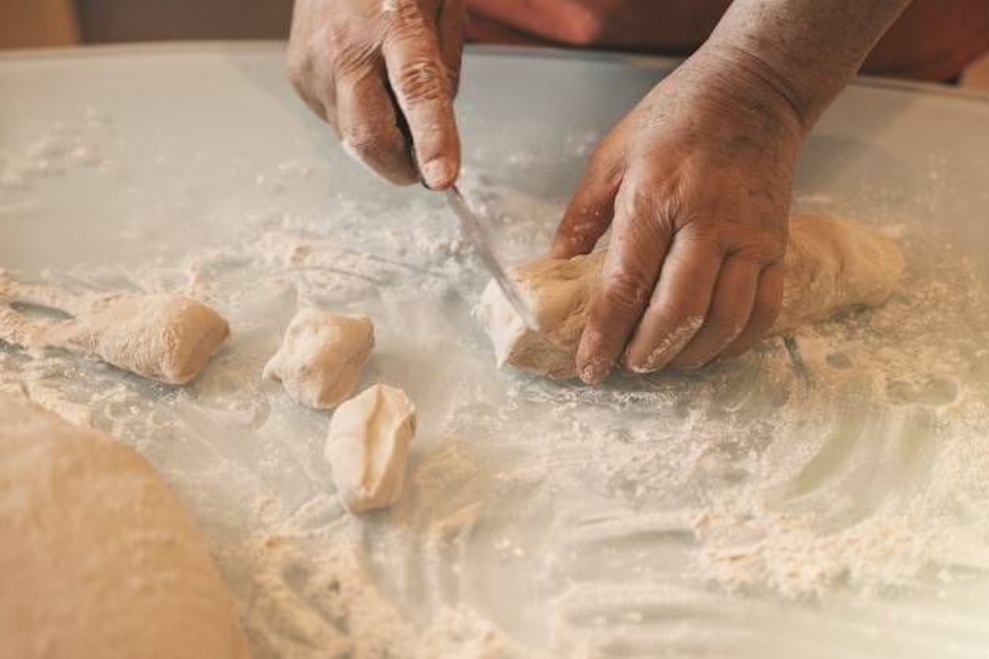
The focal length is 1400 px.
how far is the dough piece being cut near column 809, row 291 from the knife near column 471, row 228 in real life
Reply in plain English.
That's roughly 17.1 centimeters.

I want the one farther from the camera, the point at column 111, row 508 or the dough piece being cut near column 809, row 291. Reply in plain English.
the dough piece being cut near column 809, row 291

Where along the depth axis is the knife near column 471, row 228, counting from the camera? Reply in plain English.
That's 69.2 centimeters.

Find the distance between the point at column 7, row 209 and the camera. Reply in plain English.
The camera is 79.3 centimeters from the point at column 7, row 209.

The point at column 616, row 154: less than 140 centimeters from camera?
Yep.

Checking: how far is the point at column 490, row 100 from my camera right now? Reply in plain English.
About 88.3 centimeters.

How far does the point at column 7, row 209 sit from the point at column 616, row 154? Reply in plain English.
I get 35.0 centimeters.

